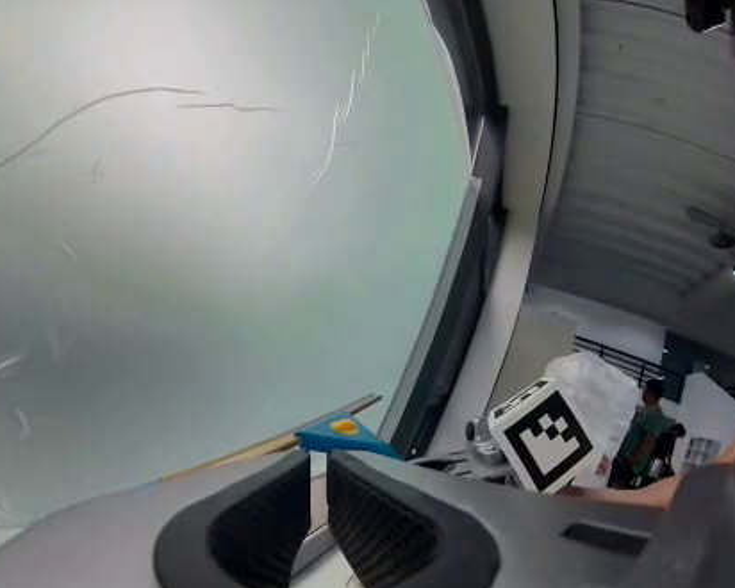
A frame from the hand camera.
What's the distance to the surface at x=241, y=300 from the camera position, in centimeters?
31.0 cm

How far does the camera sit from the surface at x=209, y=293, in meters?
0.269 m

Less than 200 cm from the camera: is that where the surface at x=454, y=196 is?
yes

